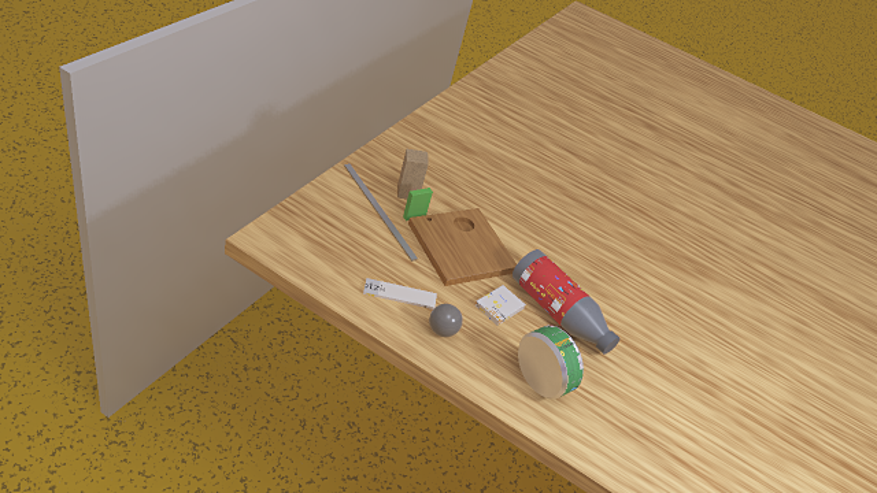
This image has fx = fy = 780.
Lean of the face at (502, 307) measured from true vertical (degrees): 89
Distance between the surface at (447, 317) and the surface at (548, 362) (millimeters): 137
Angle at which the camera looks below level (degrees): 41
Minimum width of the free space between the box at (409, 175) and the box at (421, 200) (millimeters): 27
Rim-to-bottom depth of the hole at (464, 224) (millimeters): 9
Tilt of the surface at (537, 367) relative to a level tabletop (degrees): 90
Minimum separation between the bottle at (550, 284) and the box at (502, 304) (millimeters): 16
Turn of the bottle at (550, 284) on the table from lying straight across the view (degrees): 51
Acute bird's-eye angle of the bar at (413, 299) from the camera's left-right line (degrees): 5
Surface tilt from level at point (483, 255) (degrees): 0
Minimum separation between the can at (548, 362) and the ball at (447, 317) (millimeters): 76
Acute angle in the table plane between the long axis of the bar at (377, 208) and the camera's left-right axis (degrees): 59
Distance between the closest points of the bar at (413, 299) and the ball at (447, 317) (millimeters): 20
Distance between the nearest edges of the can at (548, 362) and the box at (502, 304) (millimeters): 61
